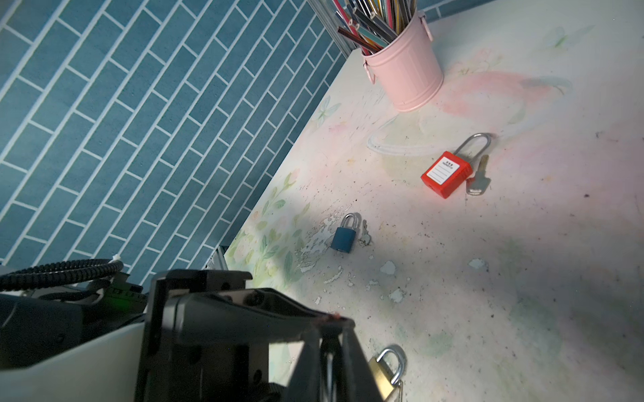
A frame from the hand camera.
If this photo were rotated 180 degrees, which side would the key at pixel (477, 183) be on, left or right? Left.
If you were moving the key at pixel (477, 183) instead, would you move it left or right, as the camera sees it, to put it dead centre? Left.
